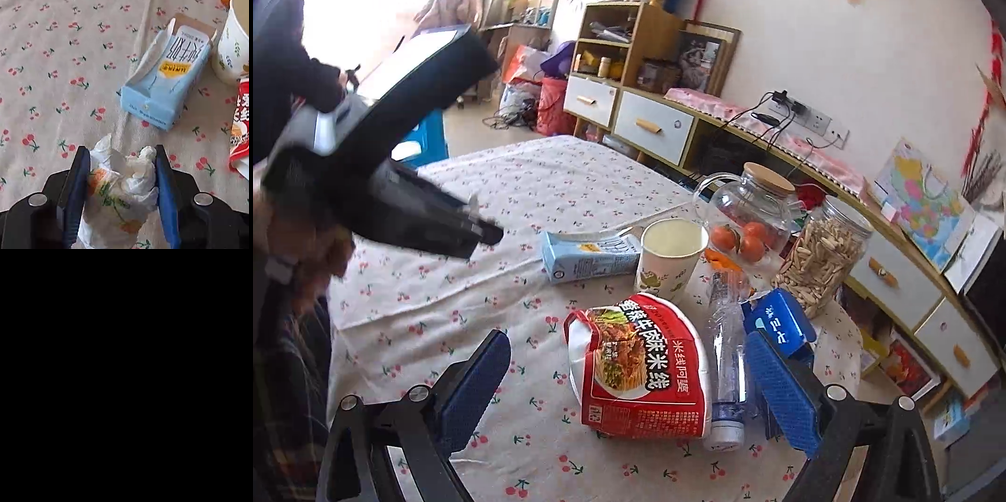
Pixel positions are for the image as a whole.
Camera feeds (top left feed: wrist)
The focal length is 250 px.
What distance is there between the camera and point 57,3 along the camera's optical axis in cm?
29.9

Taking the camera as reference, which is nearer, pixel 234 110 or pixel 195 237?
pixel 195 237

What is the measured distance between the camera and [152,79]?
0.671 ft

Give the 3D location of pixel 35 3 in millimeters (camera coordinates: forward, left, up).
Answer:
(303, 128, 170)

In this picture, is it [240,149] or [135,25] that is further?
[135,25]

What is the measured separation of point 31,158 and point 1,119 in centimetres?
5.5

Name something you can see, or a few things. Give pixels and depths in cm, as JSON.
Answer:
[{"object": "cherry-print tabletop", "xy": [7, 77], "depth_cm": 24.6}, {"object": "crumpled tissue wad", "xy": [118, 200], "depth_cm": 9.7}]

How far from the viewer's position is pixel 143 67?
21.4 cm

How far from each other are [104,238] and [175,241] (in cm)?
4.3

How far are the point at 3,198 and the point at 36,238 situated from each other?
0.152 m

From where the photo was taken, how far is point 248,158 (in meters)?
0.173

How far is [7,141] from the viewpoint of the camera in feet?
0.699

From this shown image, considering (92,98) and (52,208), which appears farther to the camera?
(92,98)

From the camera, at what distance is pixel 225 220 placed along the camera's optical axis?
2.71 inches

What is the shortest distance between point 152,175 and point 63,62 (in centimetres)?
19.2

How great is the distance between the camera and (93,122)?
220mm

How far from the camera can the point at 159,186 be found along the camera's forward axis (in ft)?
0.325

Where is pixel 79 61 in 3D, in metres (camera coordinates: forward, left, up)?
(0.253, 0.048, 0.066)
